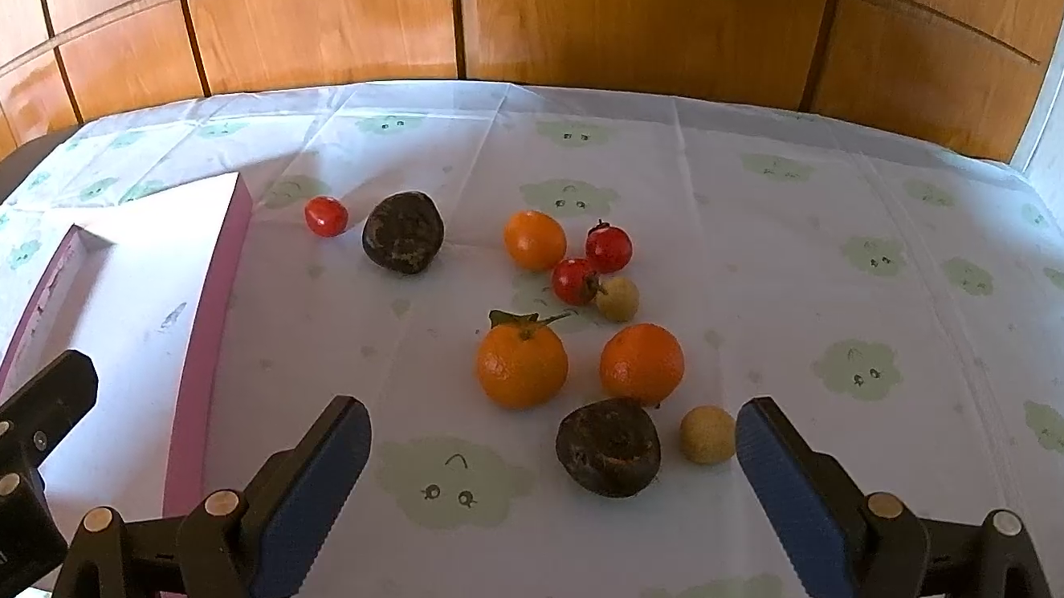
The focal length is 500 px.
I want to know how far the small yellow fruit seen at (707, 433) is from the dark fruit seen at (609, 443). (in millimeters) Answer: 46 mm
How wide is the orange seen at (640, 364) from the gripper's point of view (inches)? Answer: 1.5 in
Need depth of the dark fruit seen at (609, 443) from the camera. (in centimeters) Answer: 19.0 cm
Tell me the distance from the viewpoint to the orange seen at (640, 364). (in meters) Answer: 0.215 m
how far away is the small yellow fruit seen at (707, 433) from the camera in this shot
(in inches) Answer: 7.9 in
